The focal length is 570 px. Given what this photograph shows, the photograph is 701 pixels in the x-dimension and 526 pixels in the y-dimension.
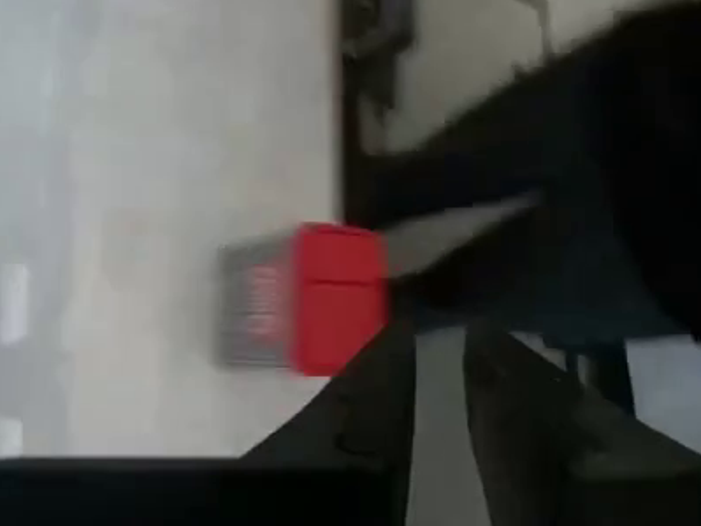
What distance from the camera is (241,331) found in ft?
0.93

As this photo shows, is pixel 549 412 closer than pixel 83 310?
Yes

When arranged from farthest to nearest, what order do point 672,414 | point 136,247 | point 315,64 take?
point 672,414 → point 315,64 → point 136,247

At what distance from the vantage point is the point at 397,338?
94 mm

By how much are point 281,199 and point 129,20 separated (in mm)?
121

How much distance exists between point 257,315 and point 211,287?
1.98 inches

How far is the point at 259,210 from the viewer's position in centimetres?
32.7

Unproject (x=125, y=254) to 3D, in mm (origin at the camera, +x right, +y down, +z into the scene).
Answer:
(-108, -4, 282)

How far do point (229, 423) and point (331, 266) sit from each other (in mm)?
114

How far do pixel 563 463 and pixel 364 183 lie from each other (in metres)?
0.32

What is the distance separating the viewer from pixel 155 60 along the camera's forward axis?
299 mm

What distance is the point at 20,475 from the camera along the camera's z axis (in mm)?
35

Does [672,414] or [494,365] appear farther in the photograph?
[672,414]

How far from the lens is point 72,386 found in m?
0.26

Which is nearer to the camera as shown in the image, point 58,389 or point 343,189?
point 58,389

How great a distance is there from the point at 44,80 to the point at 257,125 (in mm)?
107

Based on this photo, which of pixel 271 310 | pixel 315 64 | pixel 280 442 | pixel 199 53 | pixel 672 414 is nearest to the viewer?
pixel 280 442

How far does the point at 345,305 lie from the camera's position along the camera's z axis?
0.25m

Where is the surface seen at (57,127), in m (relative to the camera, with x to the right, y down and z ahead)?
(-0.135, -0.062, 0.269)

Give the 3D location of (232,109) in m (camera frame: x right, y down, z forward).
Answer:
(-0.066, -0.086, 0.322)

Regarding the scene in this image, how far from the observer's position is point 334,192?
359 mm

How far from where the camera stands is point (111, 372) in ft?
0.90

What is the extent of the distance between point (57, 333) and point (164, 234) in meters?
0.07
